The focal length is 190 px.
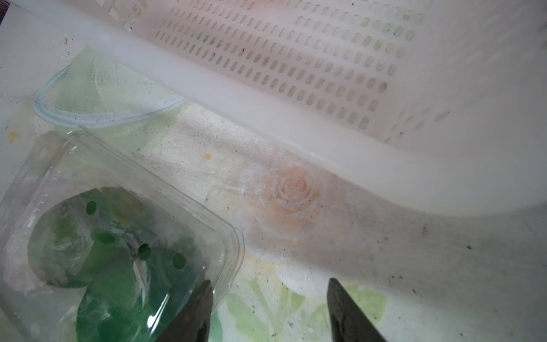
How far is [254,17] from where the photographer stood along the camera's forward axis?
204mm

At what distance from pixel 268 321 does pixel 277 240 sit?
0.059m

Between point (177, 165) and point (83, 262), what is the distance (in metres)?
0.097

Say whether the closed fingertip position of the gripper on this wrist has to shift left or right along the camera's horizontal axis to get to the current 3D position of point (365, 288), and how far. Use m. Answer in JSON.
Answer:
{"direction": "right", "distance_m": 0.071}

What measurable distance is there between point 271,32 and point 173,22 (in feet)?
0.407

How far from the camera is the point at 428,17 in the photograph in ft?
0.538

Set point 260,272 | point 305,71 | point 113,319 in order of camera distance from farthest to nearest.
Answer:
point 305,71 → point 260,272 → point 113,319

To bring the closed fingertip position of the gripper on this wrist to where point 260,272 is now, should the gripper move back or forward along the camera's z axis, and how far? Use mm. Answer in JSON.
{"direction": "forward", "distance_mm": 64}

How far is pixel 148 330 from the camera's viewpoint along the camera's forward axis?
4.76 inches

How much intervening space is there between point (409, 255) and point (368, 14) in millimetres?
198

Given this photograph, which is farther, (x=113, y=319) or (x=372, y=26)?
(x=372, y=26)

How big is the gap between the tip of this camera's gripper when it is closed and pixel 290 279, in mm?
65

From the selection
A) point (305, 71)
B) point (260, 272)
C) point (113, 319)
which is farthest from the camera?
point (305, 71)

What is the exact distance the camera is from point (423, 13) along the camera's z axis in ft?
0.543

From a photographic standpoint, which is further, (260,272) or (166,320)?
(260,272)

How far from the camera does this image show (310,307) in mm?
147

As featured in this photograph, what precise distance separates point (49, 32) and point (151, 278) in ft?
1.299

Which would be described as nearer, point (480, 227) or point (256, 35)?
point (480, 227)

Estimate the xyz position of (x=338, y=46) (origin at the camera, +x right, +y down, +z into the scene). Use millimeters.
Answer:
(65, -114, 178)

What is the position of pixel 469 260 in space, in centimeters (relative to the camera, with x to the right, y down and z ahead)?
(13.9, 5.3, 13.2)

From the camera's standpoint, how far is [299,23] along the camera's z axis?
0.191 meters

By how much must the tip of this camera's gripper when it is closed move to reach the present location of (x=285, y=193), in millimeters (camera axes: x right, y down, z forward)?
(14, -38, 70)

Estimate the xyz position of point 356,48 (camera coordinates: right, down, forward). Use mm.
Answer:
(79, -110, 173)

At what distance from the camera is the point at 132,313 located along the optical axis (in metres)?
0.120

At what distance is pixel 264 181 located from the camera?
171 millimetres

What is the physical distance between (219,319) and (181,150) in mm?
148

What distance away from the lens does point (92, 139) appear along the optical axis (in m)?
0.226
